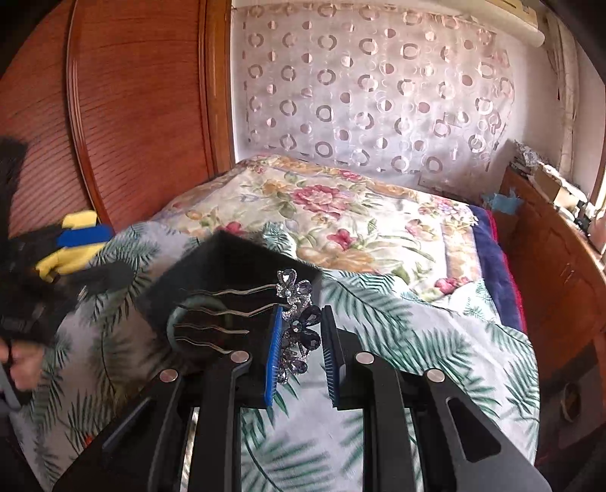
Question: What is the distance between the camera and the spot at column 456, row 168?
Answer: 146.3 cm

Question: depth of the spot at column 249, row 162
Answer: 122.7 cm

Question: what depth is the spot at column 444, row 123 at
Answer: 131.4 cm

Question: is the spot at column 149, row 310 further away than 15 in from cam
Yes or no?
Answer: No

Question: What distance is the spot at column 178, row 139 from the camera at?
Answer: 91.1 cm

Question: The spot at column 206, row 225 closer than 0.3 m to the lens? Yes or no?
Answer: No

